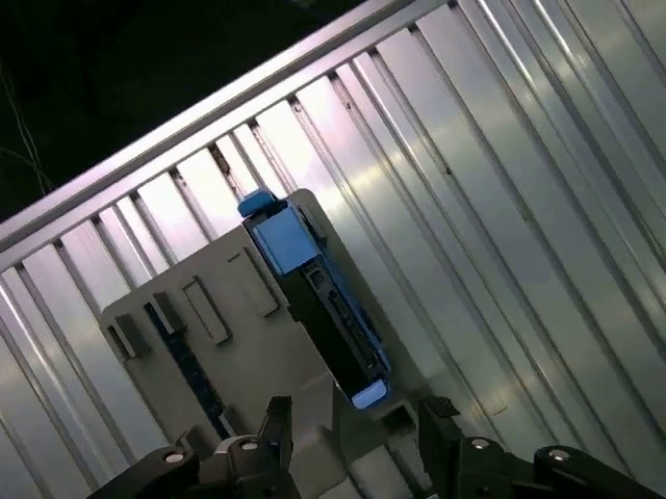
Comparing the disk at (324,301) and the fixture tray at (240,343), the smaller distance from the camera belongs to the disk.
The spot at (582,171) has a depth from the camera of 35.0 cm.
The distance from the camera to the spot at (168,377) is 34.6 cm.
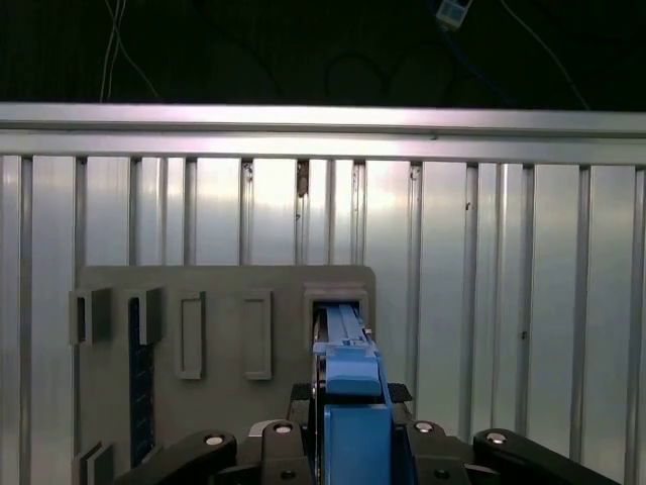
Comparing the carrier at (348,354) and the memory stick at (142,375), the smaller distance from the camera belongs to the carrier.
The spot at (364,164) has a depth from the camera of 28.7 cm.
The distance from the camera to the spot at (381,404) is 12.7 cm.
